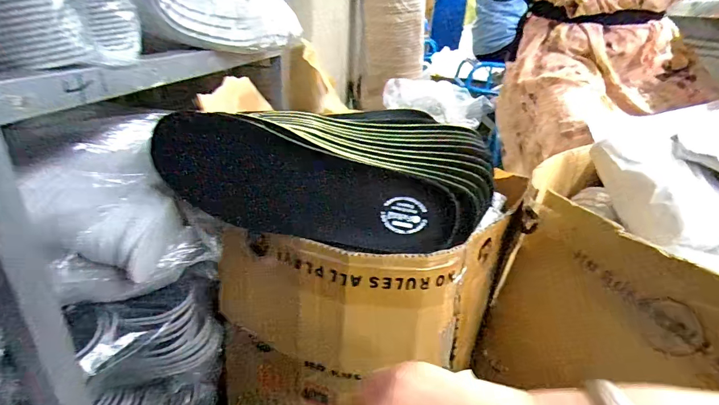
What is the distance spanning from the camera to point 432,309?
0.400 metres

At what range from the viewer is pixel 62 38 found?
0.277 meters

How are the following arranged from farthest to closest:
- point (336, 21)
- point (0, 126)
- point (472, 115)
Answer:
point (472, 115) > point (336, 21) > point (0, 126)

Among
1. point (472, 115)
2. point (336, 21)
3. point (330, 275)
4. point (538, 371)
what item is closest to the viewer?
point (330, 275)

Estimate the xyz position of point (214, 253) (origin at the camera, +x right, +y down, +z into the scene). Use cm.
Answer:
(-16.1, 5.7, 44.7)

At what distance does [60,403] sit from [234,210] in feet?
0.694

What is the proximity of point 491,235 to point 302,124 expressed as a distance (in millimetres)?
237

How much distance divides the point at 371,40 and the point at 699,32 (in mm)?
929

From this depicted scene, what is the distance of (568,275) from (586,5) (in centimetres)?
69.8

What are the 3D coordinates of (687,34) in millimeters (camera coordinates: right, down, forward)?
(944, -482, 1154)

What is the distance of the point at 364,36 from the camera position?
1166mm

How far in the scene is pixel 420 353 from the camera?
1.364 ft

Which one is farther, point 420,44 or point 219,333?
point 420,44

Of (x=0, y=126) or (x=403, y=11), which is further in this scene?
(x=403, y=11)

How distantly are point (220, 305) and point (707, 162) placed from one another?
630 millimetres

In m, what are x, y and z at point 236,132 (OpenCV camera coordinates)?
(-0.123, -0.071, 0.403)

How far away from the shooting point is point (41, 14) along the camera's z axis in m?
0.264

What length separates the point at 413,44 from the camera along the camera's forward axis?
1.188m

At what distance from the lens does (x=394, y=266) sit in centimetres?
37.2

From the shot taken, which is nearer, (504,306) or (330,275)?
(330,275)

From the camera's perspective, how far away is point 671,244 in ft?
1.522

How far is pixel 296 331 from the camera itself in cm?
43.0

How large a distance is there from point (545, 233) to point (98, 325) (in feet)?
1.545
